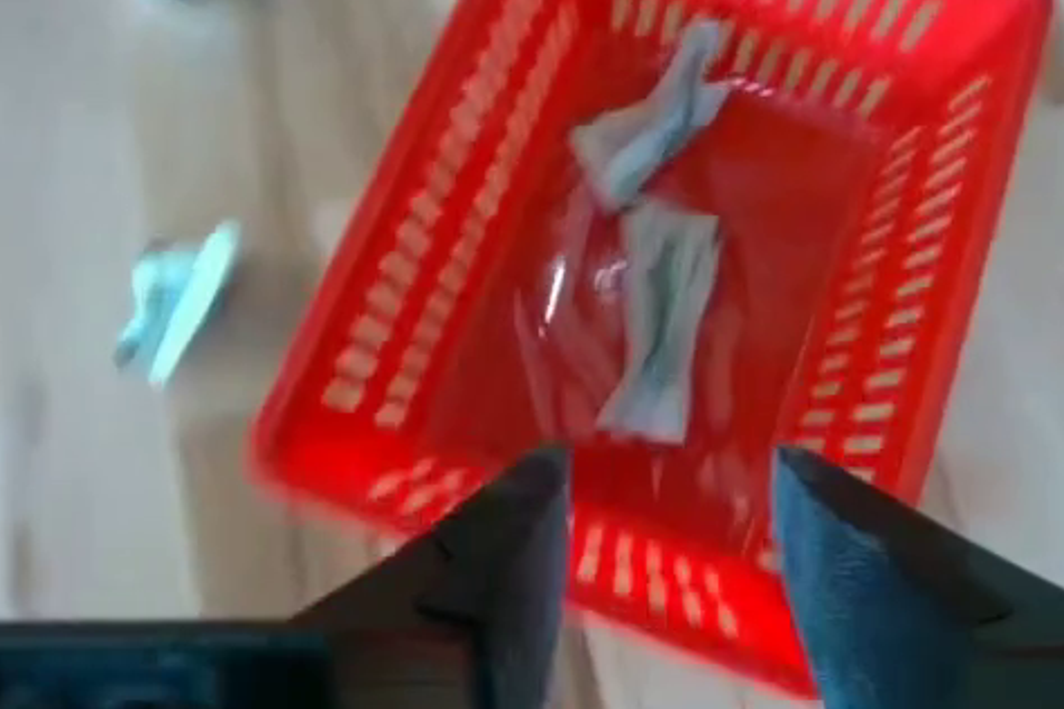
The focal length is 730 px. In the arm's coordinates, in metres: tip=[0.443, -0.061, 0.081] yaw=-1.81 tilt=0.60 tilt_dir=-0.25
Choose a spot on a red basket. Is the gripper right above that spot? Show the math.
Red basket: pixel (887, 34)
Going straight down, the gripper lands at: (656, 508)
Error right in the picture: about 0.056 m
Error up in the picture: about 0.109 m
Picture right, in the arm's axes = (cos(yaw), sin(yaw)) = (cos(-1.81), sin(-1.81)) = (-0.237, -0.972)
Picture up, in the arm's axes = (-sin(yaw), cos(yaw)) = (0.972, -0.237)
Move = error right * picture right + error up * picture up = 0.056 * (-0.237, -0.972) + 0.109 * (0.972, -0.237) = (0.093, -0.080) m
Target = tip + move = (0.443, -0.061) + (0.093, -0.080) = (0.536, -0.141) m
Distance to move = sqrt(0.093^2 + (-0.080)^2) = 0.123 m
Lined up (within 0.02 m)? 0.123 >= 0.02, so no
